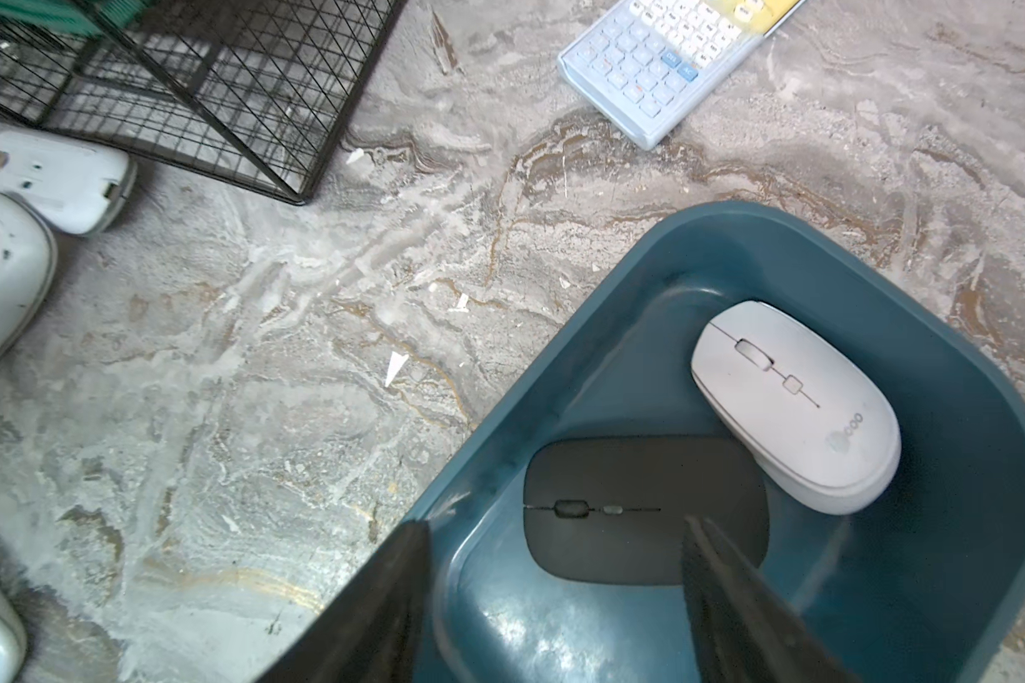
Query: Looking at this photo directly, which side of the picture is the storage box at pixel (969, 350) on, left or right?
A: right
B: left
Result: A: right
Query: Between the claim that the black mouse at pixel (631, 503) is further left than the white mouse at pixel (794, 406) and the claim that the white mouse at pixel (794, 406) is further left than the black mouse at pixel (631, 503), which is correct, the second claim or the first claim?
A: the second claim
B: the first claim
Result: B: the first claim
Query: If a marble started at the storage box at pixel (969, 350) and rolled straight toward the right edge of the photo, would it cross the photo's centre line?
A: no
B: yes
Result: A: no
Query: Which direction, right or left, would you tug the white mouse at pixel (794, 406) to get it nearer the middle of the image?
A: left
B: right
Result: A: left
